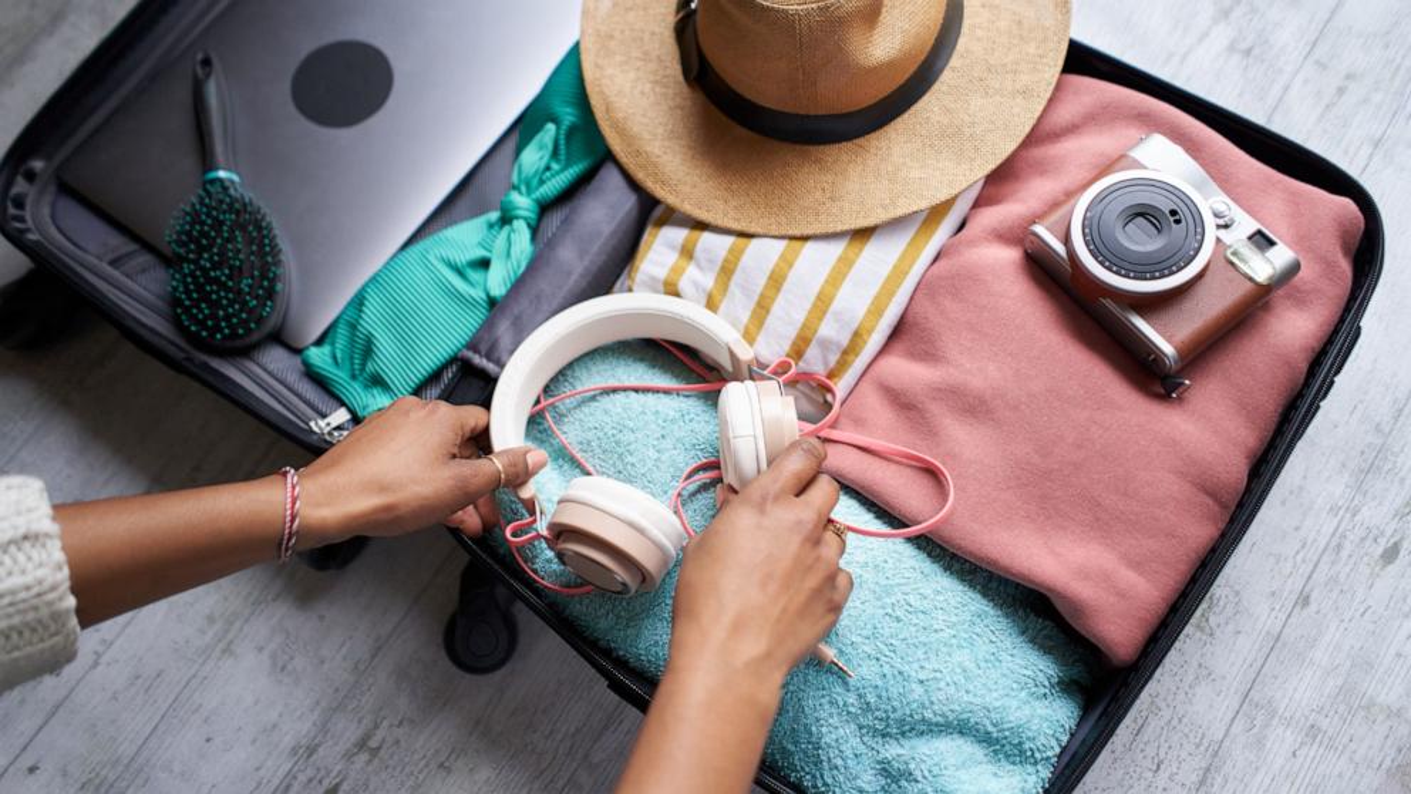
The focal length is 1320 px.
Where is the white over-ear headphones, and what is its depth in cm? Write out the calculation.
Location: (615, 507)
Opposite edges: (583, 578), (689, 302)
Size in the image = √((689 − 583)² + (578 − 302)²) = 296 px
Real size ≈ 17.4 cm
Depth = focal length × real size ÷ size in the image = 1320 × 17.4 ÷ 296 = 77.6 cm
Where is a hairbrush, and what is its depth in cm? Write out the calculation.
Location: (224, 239)
Opposite edges: (204, 51), (235, 350)
Size in the image = √((235 − 204)² + (350 − 51)²) = 301 px
Real size ≈ 20.2 cm
Depth = focal length × real size ÷ size in the image = 1320 × 20.2 ÷ 301 = 88.6 cm
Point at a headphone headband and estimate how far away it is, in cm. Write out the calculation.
Location: (598, 333)
Opposite edges: (495, 390), (714, 313)
Size in the image = √((714 − 495)² + (390 − 313)²) = 232 px
Real size ≈ 14.7 cm
Depth = focal length × real size ÷ size in the image = 1320 × 14.7 ÷ 232 = 83.6 cm
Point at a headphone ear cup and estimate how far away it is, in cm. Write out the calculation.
Location: (615, 535)
Opposite edges: (555, 505), (672, 564)
Size in the image = √((672 − 555)² + (564 − 505)²) = 131 px
Real size ≈ 7.5 cm
Depth = focal length × real size ÷ size in the image = 1320 × 7.5 ÷ 131 = 75.6 cm
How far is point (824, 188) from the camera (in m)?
0.852
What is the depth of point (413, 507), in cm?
75.6
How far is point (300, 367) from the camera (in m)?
0.913
